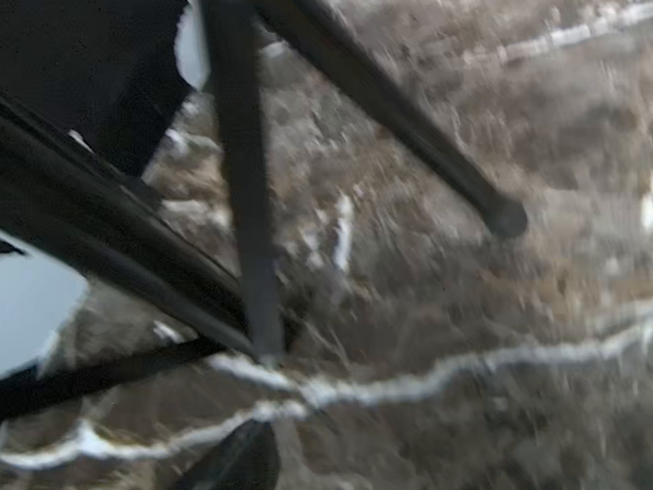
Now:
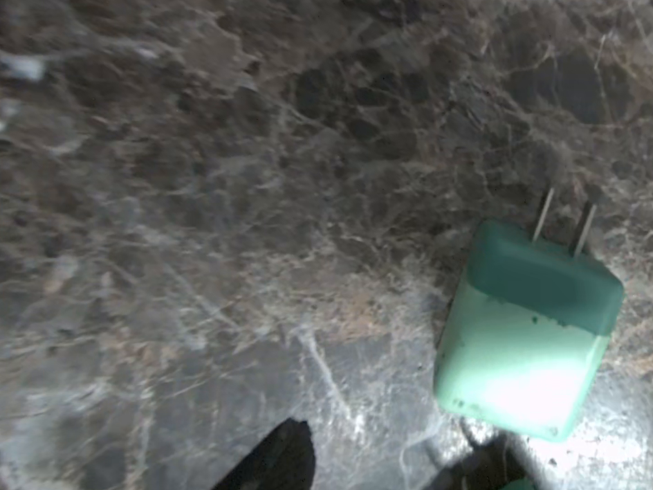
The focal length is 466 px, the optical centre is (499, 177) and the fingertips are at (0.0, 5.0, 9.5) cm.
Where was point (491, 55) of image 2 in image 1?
[611, 451]
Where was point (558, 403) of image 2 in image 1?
out of view
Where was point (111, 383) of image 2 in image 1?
out of view
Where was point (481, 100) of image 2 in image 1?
out of view
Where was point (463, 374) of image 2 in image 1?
out of view
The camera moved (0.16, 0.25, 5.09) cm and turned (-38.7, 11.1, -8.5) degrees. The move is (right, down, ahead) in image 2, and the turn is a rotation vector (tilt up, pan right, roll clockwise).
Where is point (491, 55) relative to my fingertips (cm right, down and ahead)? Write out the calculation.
In image 1: (611, 451)
Lens distortion: small, but non-square pixels can throw off triangulation
Estimated depth: about 13.9 cm
Right of the camera: about -0.2 cm
Down from the camera: about -3.4 cm
From the fingertips = (right, down, depth) - fingertips = (-0.2, -3.4, 13.9) - (0.0, 5.0, 9.5) = (-0.2, -8.4, 4.4) cm
Between the fingers? no
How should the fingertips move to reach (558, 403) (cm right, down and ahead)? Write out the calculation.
In image 1: out of view, so can't triangulate
Estimated depth: about 12.1 cm
Right of the camera: about 1.5 cm
Down from the camera: about 5.5 cm
From the fingertips = (right, down, depth) - fingertips = (1.5, 5.5, 12.1) - (0.0, 5.0, 9.5) = (1.5, 0.5, 2.6) cm
Between the fingers? no
